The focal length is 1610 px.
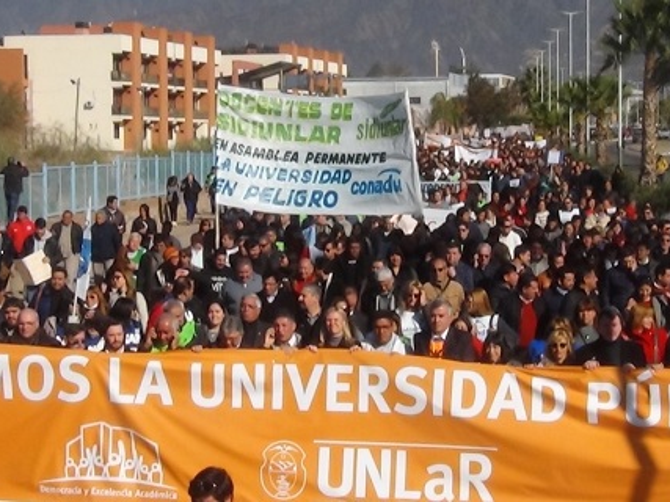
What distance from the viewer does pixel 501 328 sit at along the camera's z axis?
1139 cm

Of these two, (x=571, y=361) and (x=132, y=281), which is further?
(x=132, y=281)

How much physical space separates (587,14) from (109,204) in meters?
44.5

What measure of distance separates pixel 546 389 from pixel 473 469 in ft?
1.88

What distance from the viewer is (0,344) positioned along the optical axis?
30.3ft

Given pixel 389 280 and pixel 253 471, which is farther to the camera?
pixel 389 280

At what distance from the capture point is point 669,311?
1243 cm

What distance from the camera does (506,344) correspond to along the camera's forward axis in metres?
10.5

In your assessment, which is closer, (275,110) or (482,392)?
(482,392)

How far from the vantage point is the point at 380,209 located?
14026 mm

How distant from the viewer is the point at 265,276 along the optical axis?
13.6 metres

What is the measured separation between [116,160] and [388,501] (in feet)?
114

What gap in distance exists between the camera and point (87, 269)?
1398cm

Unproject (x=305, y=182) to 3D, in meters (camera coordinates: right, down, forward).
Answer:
(-0.26, -0.59, 14.07)

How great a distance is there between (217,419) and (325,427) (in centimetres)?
59

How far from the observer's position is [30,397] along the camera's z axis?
29.4ft

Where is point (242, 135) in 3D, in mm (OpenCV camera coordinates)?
(-809, -1008, 14128)

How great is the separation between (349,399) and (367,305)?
449 centimetres

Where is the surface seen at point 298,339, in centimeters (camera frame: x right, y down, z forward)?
(-23, 58, 1047)

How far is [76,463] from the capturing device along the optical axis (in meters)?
8.82

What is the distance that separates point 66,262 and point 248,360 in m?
10.9

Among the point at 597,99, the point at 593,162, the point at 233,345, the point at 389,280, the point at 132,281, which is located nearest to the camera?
the point at 233,345

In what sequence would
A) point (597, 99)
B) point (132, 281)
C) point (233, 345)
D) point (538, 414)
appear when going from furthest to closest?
point (597, 99), point (132, 281), point (233, 345), point (538, 414)
